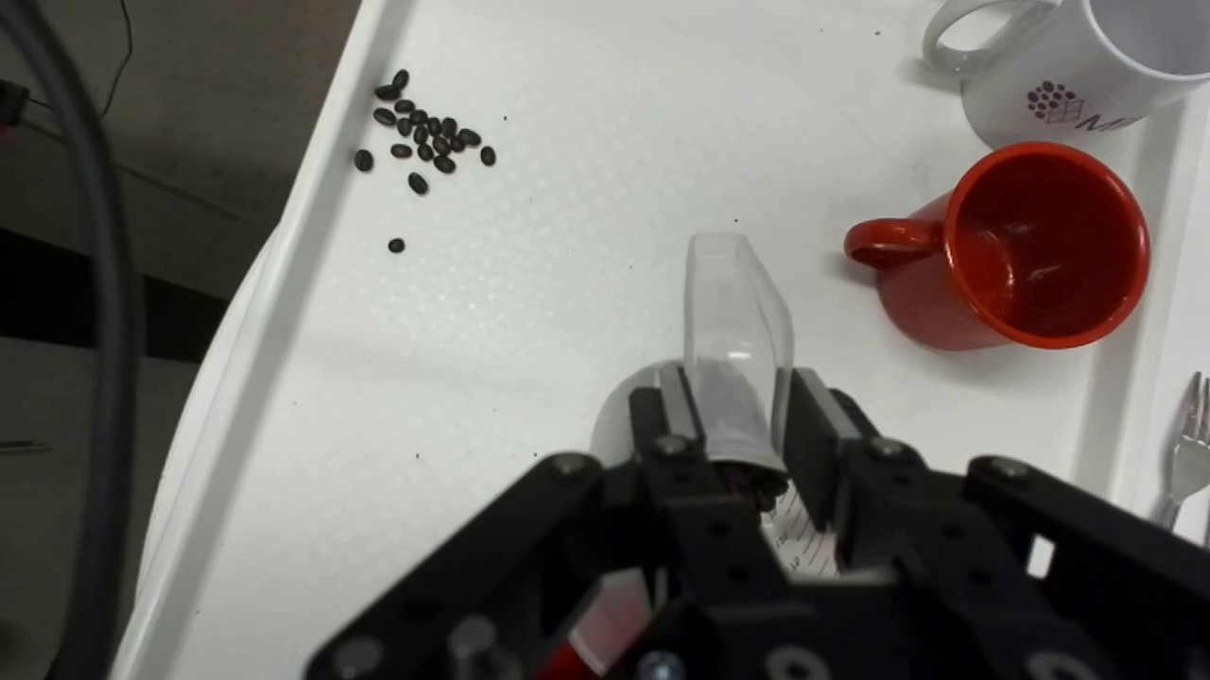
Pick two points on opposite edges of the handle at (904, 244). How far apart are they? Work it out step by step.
True span ≈ 4.6 cm
Edges: (844, 244), (942, 244)
Span in pixels = 942 − 844 = 98 px
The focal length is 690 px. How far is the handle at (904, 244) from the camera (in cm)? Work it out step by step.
Distance = focal length × true span / span in pixels = 690 × 4.6 / 98 = 32.4 cm
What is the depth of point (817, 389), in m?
0.155
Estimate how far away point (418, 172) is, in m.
0.380
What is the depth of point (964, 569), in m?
0.091
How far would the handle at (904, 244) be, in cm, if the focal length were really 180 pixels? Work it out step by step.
Distance = focal length × true span / span in pixels = 180 × 4.6 / 98 = 8.4 cm
